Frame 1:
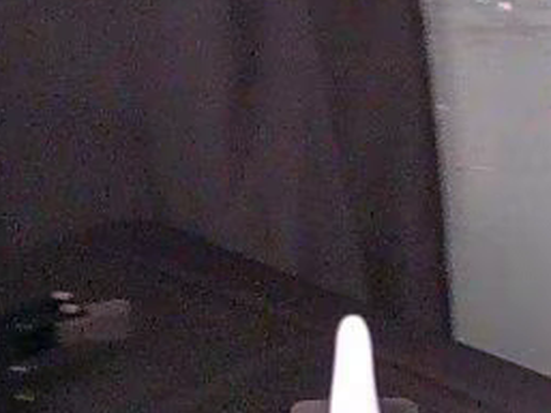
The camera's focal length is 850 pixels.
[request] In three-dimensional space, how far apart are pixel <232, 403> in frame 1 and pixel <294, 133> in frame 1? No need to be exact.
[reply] 16 in
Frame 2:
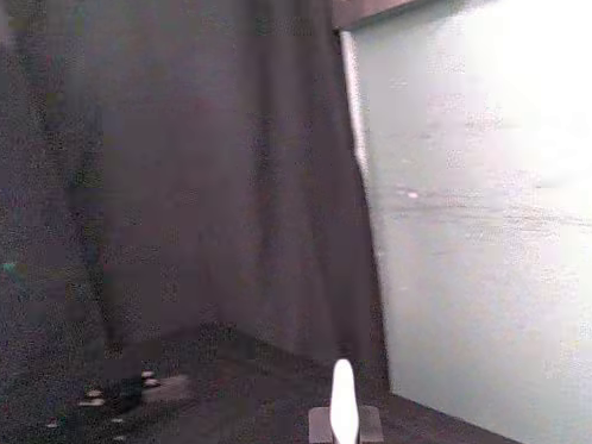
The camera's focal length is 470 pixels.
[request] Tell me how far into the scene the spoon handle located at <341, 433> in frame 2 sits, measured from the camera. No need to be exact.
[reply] 5 in
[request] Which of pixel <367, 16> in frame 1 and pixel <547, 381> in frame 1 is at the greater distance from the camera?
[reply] pixel <367, 16> in frame 1
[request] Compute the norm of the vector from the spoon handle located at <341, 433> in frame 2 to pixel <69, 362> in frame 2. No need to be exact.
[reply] 28 in
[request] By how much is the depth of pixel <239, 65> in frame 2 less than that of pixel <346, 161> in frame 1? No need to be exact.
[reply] 5 in
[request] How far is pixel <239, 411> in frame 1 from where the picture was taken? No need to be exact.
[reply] 22 in
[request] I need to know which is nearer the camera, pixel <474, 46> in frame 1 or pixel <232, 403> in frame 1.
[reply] pixel <232, 403> in frame 1
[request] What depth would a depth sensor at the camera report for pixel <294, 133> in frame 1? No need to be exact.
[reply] 36 in
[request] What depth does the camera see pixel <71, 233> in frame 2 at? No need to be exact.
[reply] 28 in
